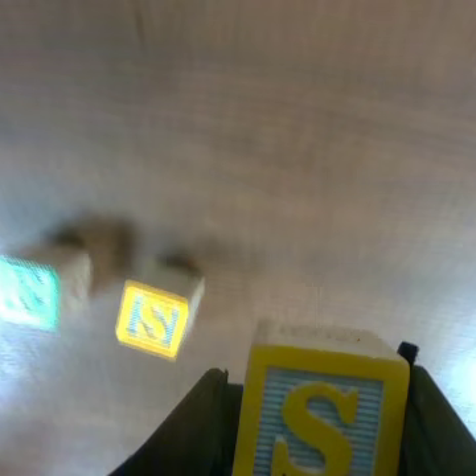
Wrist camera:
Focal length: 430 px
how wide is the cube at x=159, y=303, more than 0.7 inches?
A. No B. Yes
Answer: B
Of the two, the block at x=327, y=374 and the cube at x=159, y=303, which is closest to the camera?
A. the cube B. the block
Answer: B
